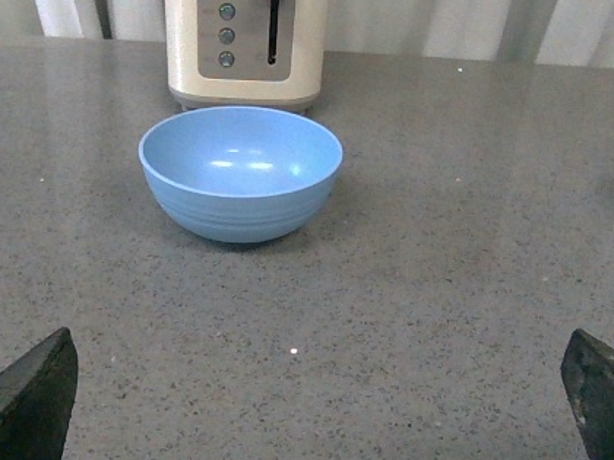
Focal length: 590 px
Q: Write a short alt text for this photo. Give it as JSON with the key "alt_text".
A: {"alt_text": "An empty blue bowl on a speckled grey surface, in front of a cream toaster"}
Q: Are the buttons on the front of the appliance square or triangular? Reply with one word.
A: Round
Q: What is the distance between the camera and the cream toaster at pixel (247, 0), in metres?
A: 0.49
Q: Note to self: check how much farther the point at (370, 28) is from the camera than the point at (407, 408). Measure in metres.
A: 0.49
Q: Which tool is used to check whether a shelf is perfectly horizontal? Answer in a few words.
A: A spirit level
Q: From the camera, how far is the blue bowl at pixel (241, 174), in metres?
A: 0.44
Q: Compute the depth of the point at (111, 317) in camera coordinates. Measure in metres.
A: 0.31
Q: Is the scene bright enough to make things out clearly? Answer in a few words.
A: Yes, it's well lit
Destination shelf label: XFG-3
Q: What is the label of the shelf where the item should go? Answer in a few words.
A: XFG-3
